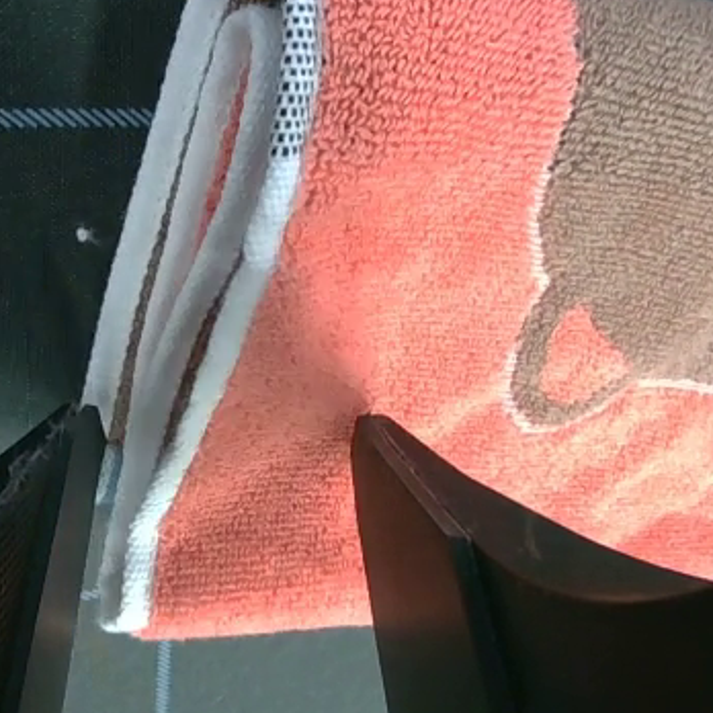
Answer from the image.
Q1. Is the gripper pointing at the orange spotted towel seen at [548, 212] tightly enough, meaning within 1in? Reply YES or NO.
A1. NO

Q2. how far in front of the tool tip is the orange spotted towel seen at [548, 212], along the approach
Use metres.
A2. 0.022m from the fingertips.

